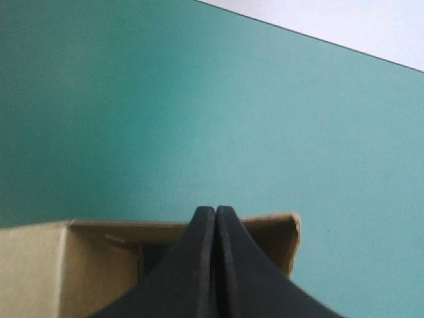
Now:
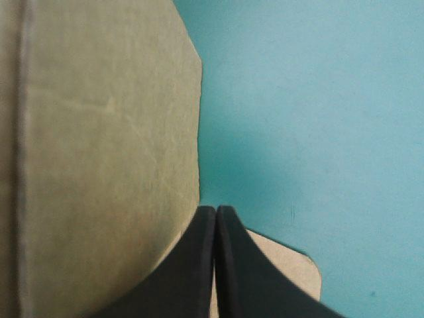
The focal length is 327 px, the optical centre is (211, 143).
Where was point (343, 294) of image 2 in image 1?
out of view
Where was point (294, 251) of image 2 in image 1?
out of view
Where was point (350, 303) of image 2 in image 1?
out of view
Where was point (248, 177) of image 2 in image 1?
out of view
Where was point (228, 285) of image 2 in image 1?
on the gripper
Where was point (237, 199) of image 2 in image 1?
out of view
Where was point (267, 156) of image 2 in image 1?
out of view
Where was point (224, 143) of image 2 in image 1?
out of view
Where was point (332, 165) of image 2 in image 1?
out of view
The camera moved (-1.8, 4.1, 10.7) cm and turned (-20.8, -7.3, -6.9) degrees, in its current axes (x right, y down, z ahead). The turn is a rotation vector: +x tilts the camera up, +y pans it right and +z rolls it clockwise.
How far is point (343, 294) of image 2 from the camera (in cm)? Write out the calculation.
In image 1: out of view, so can't triangulate
Depth by eye ≈ 22.5 cm
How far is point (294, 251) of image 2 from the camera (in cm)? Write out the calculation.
In image 1: out of view, so can't triangulate
Depth by eye ≈ 22.6 cm
